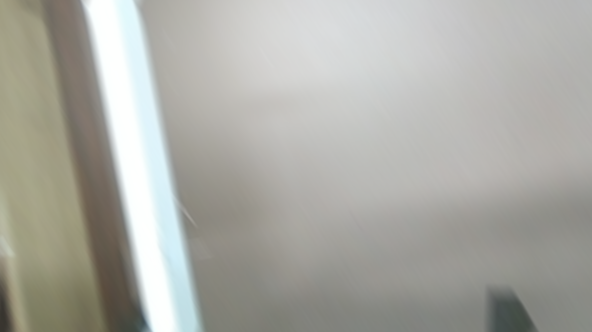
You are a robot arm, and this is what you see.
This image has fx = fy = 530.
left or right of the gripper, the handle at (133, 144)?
left
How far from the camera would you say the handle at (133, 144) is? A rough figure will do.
Close to 13 cm.
